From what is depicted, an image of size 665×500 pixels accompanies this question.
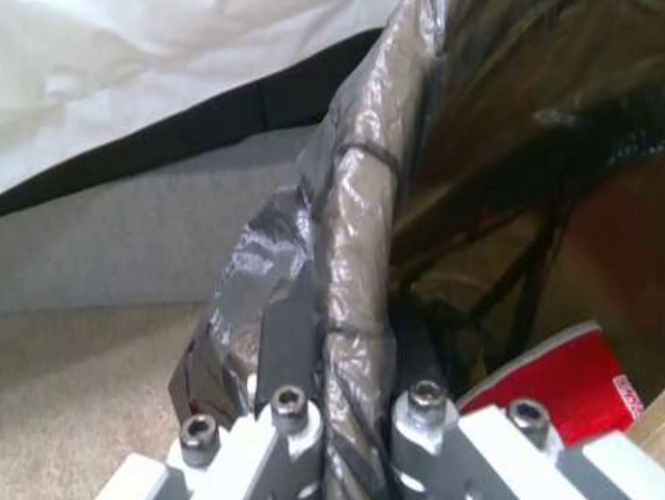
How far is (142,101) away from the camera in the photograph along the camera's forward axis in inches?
15.35

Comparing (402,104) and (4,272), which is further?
(4,272)

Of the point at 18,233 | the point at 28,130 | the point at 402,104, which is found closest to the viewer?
the point at 402,104

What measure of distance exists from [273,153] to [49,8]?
0.23 m

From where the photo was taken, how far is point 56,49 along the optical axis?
13.13 inches

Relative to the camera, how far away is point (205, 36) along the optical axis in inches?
14.28

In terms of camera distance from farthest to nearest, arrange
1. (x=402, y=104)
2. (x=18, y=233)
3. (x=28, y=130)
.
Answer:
(x=18, y=233) > (x=28, y=130) > (x=402, y=104)

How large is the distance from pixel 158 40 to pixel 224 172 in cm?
15.8

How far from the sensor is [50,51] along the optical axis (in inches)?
13.11

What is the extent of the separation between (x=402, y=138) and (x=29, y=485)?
0.59 metres

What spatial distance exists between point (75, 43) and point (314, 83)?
21.5cm

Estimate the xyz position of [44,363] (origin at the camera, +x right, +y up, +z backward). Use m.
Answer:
(-0.397, -0.117, -0.599)

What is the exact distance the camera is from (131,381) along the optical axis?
1.899 ft

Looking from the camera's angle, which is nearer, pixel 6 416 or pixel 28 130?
pixel 28 130

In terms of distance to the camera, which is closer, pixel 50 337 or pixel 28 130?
pixel 28 130

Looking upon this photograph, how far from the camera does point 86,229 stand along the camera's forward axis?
542 mm

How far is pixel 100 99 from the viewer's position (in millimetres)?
375

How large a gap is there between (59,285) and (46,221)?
102 mm

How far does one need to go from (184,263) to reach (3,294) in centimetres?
27.4

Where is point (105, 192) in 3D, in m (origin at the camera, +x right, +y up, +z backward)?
(-0.259, 0.050, -0.508)

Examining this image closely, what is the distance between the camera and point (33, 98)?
1.155ft

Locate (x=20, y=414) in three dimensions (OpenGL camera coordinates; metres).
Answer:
(-0.407, -0.160, -0.561)

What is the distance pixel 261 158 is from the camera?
49.4 cm
